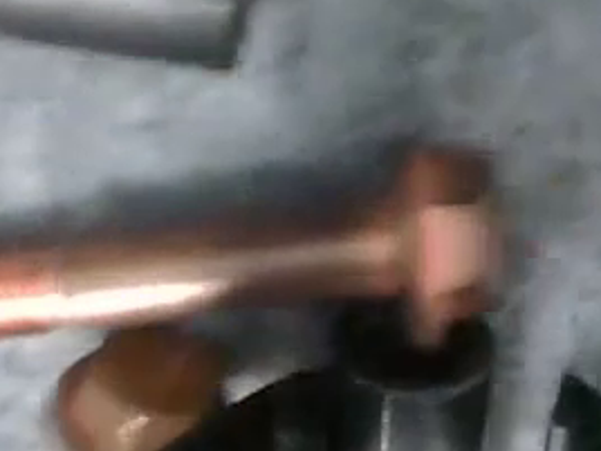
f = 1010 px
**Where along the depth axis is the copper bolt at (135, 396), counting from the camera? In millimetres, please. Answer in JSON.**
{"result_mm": 106}

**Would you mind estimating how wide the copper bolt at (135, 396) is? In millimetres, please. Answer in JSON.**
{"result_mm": 13}

